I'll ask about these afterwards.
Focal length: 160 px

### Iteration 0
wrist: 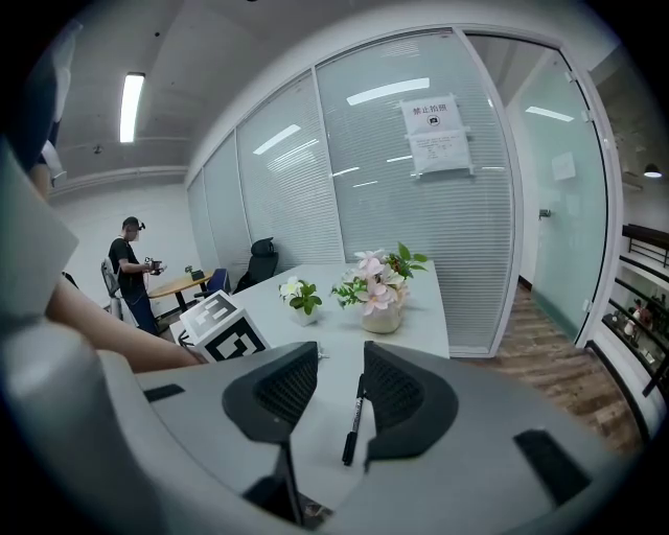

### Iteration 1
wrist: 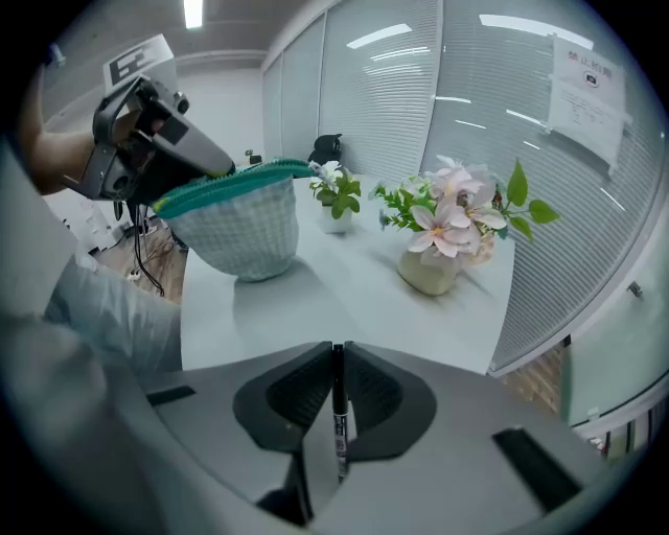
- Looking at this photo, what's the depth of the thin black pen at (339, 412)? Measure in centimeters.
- It's 7.9 cm away.
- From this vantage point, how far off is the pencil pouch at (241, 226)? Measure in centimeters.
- Its depth is about 13.8 cm.
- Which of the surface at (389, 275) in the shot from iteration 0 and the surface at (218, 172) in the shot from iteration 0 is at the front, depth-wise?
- That's the surface at (389, 275) in the shot from iteration 0.
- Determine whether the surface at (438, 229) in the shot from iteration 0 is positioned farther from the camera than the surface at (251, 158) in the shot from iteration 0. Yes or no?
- no
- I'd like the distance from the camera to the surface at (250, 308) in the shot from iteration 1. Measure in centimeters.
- It's roughly 19.6 cm from the lens.
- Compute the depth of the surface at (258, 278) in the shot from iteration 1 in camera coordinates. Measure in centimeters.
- Approximately 22.4 cm.
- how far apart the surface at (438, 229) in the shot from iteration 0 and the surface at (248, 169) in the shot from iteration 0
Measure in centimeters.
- Best guess: 177.8 cm.
